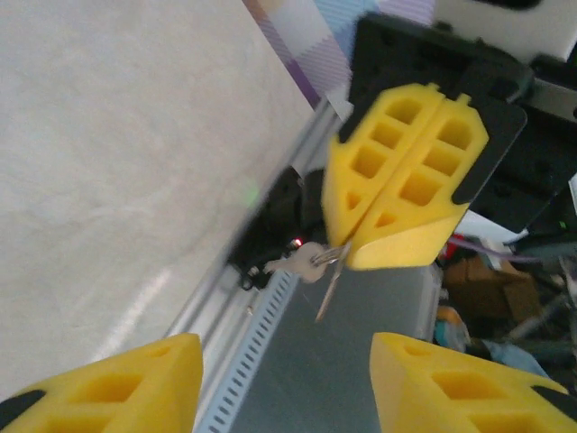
| range to the key near column 302, row 262 | 130mm |
| farther from viewpoint the spot at column 469, row 28 vs the spot at column 38, row 61 | the spot at column 38, row 61 |
| range to the spot at column 406, row 306 | 776mm |
